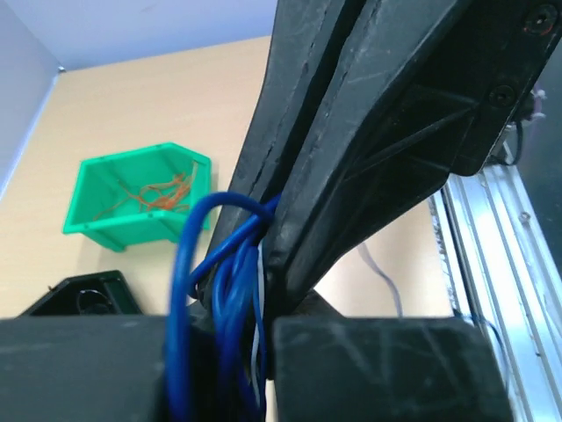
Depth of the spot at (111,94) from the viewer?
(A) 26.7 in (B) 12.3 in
(A) 26.7 in
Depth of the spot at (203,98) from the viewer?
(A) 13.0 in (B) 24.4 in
(B) 24.4 in
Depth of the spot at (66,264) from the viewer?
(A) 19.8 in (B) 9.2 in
(A) 19.8 in
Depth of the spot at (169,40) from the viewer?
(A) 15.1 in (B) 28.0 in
(B) 28.0 in
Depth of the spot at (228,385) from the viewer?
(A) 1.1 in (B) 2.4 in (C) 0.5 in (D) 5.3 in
(B) 2.4 in
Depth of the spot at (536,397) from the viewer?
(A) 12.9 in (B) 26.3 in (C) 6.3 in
(A) 12.9 in
